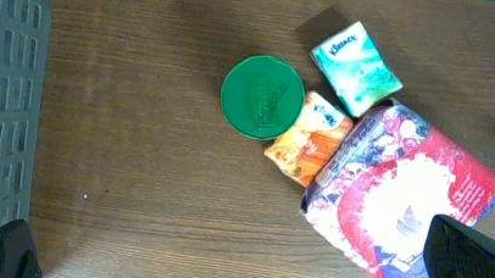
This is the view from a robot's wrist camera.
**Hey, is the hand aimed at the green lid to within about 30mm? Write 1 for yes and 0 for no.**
0

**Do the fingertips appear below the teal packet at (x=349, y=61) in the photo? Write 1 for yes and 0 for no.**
1.

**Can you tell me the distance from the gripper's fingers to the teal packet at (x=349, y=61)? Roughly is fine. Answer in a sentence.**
I estimate 294mm.

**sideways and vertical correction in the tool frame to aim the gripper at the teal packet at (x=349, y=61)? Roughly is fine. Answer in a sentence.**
You'd move 105mm right and 55mm down.

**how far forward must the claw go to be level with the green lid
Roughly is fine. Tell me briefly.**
About 210mm along the axis.

